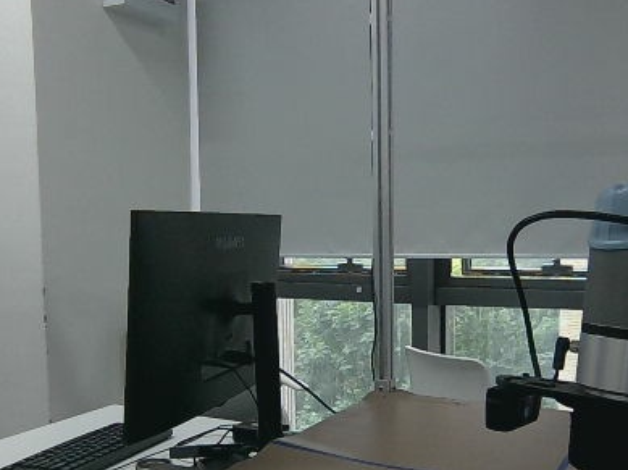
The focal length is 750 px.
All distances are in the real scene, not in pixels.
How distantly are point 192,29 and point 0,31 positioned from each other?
83.8cm

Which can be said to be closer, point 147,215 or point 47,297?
point 147,215

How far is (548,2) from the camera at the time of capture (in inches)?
96.80

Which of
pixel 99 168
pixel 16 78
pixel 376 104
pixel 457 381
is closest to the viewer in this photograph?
pixel 376 104

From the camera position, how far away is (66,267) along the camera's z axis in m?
2.387

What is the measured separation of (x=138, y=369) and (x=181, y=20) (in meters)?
2.190

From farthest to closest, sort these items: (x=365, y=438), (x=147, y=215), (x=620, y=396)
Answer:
(x=365, y=438) → (x=147, y=215) → (x=620, y=396)

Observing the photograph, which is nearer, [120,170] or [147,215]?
[147,215]

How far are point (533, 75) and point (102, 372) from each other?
5.694ft

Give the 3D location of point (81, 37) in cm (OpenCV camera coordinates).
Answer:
(-73.9, -62.4, 246.9)

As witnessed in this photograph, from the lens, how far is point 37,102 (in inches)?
90.52

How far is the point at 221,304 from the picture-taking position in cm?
123.0

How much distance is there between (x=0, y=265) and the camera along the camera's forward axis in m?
2.373

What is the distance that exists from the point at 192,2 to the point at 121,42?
1.544ft

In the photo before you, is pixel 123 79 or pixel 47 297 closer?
pixel 47 297

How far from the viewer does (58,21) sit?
7.833 feet

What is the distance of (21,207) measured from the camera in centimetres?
232.7

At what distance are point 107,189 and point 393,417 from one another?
163.1cm

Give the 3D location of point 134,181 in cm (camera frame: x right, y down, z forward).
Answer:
(-63.0, -18.5, 268.4)

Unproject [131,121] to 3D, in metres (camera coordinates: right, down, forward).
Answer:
(-0.635, -0.391, 2.674)

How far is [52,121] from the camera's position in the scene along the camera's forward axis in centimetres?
235.0

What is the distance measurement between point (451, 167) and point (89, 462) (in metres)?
1.698

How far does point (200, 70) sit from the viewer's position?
9.850ft
